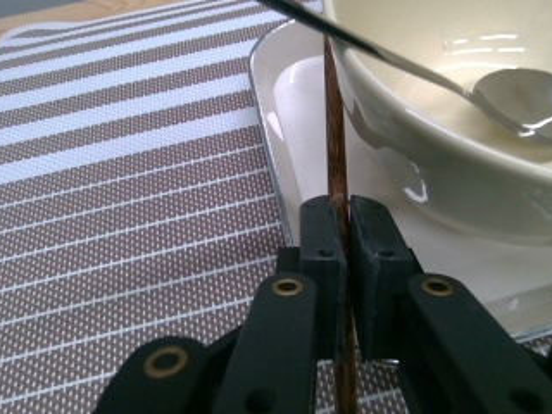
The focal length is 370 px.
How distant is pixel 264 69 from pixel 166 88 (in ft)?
0.166

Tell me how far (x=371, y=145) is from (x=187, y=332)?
8.3 cm

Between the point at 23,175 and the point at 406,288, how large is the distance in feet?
0.553

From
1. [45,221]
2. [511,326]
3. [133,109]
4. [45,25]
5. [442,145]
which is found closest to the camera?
[442,145]

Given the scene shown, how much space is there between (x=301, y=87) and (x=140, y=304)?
11.3 centimetres

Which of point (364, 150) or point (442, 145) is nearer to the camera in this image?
point (442, 145)

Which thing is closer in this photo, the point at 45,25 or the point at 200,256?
the point at 200,256

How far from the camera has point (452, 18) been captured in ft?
0.435

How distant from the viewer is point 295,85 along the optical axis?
0.566 ft

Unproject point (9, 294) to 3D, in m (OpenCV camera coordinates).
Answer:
(-0.095, 0.031, 0.140)

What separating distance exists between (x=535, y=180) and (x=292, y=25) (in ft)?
0.455

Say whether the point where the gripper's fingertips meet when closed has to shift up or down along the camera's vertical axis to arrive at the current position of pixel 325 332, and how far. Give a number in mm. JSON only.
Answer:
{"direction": "down", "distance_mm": 20}

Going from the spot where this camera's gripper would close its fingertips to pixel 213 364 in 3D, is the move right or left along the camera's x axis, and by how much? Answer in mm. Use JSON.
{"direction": "left", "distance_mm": 28}

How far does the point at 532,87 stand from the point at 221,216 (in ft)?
0.415

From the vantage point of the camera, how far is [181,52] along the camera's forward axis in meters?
0.197

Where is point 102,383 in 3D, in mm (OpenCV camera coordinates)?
(-54, 55, 120)

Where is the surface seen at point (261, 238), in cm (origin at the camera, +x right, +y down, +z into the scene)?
(-0.5, 1.2, 13.7)

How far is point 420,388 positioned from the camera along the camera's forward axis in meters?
0.066

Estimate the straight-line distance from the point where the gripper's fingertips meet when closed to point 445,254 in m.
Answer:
0.041

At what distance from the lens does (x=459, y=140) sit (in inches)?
2.64

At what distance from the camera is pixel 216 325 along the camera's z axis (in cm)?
12.3

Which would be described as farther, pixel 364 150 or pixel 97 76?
pixel 97 76

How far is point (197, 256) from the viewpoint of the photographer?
137mm

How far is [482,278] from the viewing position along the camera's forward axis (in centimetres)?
11.7

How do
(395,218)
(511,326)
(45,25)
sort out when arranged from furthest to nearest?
1. (45,25)
2. (395,218)
3. (511,326)

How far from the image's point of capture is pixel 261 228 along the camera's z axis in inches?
5.48

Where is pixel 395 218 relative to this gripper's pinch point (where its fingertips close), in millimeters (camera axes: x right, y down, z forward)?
(25, -2, 21)
